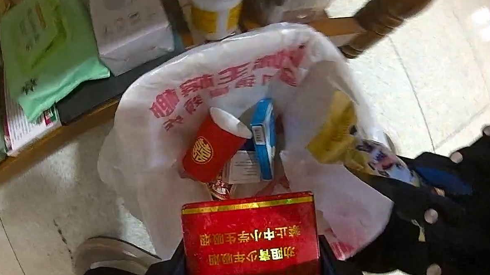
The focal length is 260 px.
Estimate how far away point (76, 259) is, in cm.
32.3
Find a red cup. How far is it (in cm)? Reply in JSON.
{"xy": [223, 135], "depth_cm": 30.6}
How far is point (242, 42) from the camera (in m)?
0.21
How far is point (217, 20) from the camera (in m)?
0.20
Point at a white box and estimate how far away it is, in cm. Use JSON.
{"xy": [131, 22], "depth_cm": 16.8}
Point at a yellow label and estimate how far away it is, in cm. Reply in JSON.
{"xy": [204, 20], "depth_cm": 20.6}
